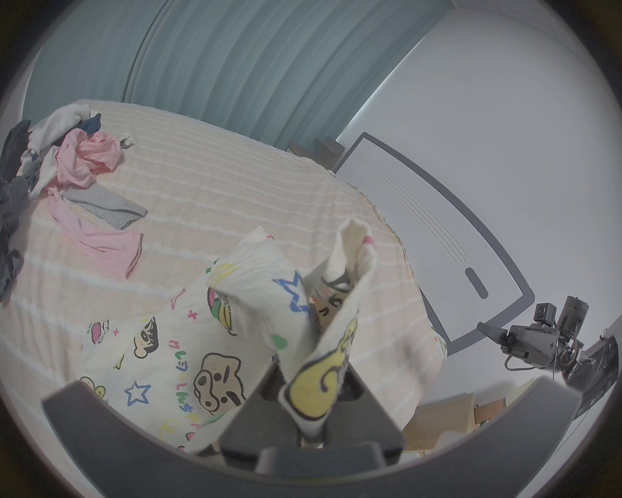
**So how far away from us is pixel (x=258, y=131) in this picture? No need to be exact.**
Along the camera's viewing axis, pixel (x=258, y=131) is 115 centimetres out.

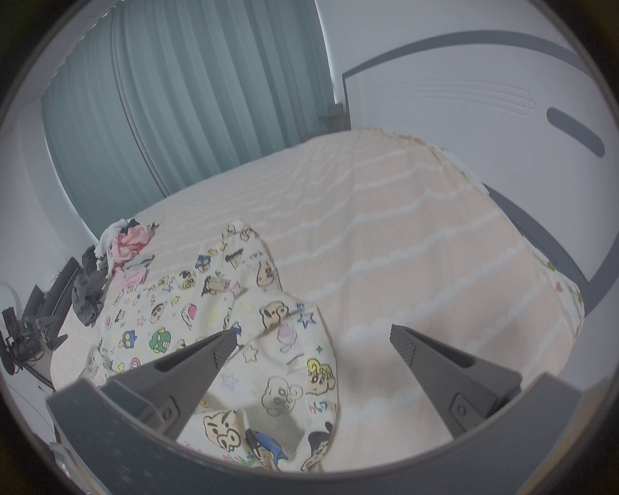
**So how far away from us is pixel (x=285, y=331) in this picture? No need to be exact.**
Along the camera's viewing axis, pixel (x=285, y=331) is 20 centimetres out.

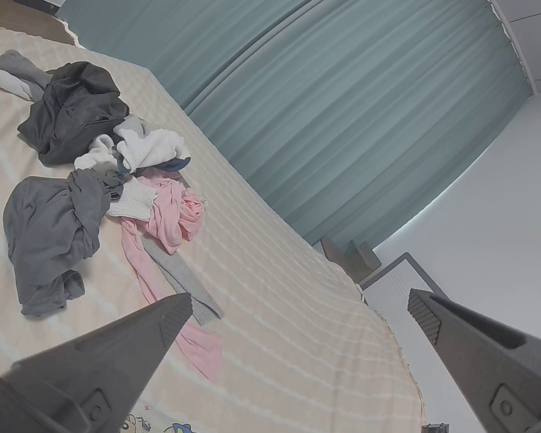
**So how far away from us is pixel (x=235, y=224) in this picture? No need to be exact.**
Along the camera's viewing axis, pixel (x=235, y=224) is 85 centimetres out.

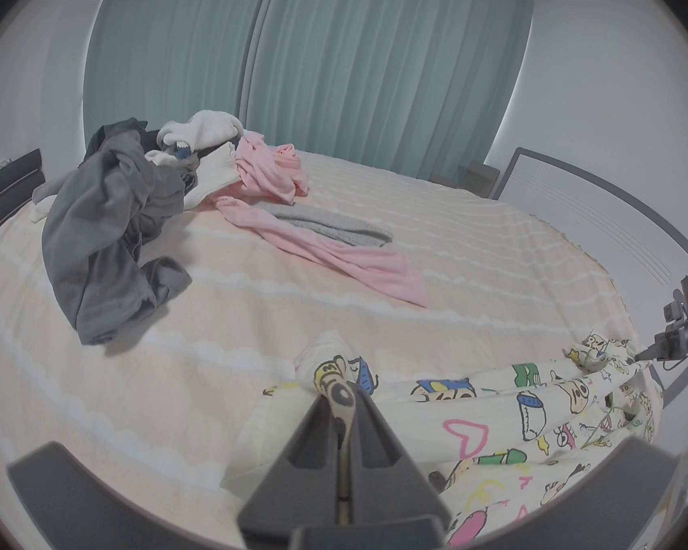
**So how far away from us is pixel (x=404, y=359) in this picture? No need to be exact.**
Along the camera's viewing axis, pixel (x=404, y=359) is 16 centimetres out.

